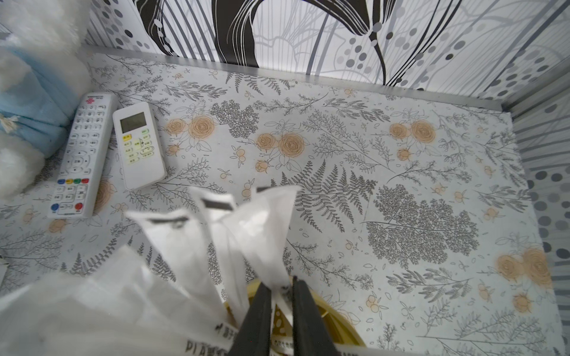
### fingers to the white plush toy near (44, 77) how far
approx. 37.4 cm

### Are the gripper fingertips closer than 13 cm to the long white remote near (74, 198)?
no

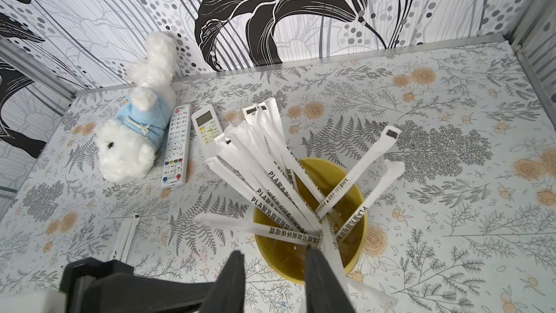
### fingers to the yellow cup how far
approx. 19.2 cm

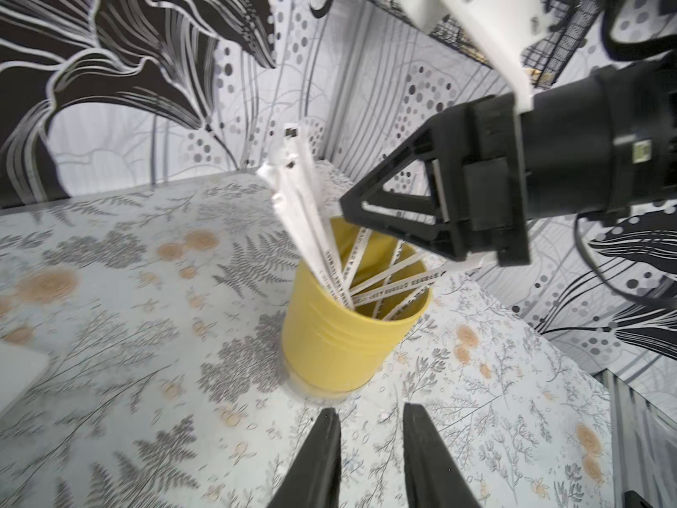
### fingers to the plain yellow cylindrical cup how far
approx. 13.0 cm

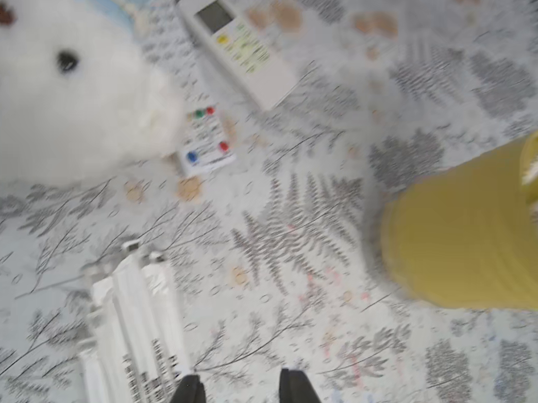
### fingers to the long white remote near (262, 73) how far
approx. 28.9 cm

